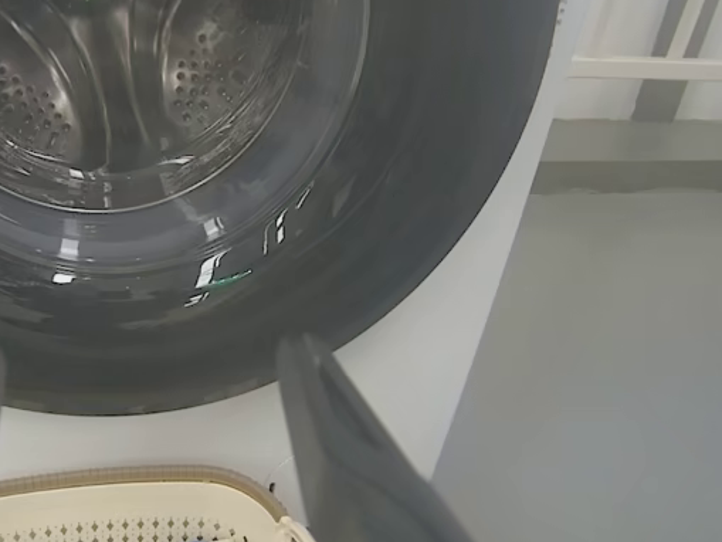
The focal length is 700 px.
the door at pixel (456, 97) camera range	415 millimeters.
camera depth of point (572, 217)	1356 millimeters.
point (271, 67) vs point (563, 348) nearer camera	Point (271, 67).
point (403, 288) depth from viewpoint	466 millimeters.
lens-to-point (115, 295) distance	434 millimeters.
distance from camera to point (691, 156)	1535 millimeters.
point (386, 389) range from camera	574 millimeters.
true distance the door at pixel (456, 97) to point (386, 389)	248 millimeters.
